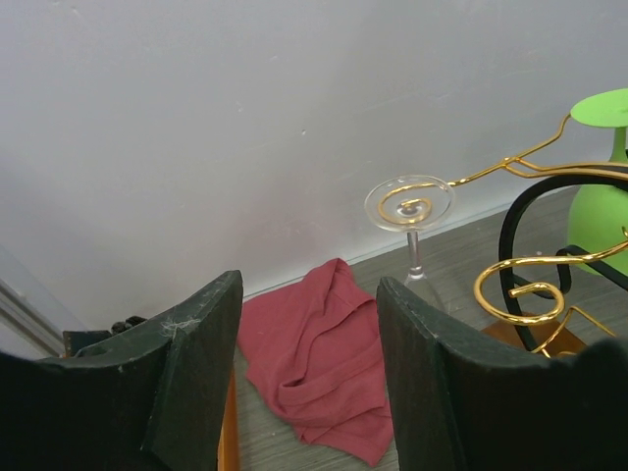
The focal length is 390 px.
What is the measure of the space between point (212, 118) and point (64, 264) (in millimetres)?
308

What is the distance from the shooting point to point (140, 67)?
0.428 meters

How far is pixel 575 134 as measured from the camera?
2.004 ft

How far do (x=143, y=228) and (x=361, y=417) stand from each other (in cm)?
38.3

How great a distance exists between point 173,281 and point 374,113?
39.7 centimetres

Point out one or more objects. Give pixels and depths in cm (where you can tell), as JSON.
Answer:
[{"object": "red cloth", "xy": [314, 363], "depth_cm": 48.7}, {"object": "clear glass", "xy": [410, 211]}]

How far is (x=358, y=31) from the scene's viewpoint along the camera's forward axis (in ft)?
1.496

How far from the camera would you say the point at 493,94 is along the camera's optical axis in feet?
1.771

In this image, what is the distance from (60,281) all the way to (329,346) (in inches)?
16.04

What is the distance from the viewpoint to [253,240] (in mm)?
599

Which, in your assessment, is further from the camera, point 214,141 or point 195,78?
point 214,141

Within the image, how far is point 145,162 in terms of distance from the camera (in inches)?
19.32

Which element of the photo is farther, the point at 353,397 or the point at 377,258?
the point at 377,258

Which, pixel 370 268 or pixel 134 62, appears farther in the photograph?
pixel 370 268

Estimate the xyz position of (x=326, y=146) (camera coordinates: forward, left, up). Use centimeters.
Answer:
(53.4, -1.6, 12.6)

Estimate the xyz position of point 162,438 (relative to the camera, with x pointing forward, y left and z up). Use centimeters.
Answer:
(7.3, 2.9, -3.8)

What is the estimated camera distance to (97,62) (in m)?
0.416

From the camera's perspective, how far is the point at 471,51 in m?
0.497
